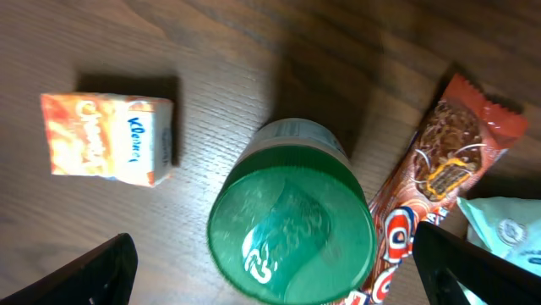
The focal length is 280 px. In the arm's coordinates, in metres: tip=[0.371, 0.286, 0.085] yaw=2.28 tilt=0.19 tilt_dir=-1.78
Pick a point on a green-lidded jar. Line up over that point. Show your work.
Green-lidded jar: at (292, 224)
Where the gripper would land: (270, 238)
Gap right in the picture ≈ 0.007 m
Gap up in the picture ≈ 0.006 m
Picture right, in the arm's axes = (cos(yaw), sin(yaw)) = (cos(2.28), sin(2.28)) = (-0.651, 0.759)
Picture up, in the arm's axes = (-sin(yaw), cos(yaw)) = (-0.759, -0.651)
Move = gap right * picture right + gap up * picture up = 0.007 * (-0.651, 0.759) + 0.006 * (-0.759, -0.651) = (-0.009, 0.001) m
Target = tip + move = (0.371, 0.286) + (-0.009, 0.001) = (0.362, 0.287) m
Length of the move = sqrt((-0.009)^2 + 0.001^2) = 0.009 m
Lined up before moving (within 0.02 m)? 0.009 < 0.02, so yes
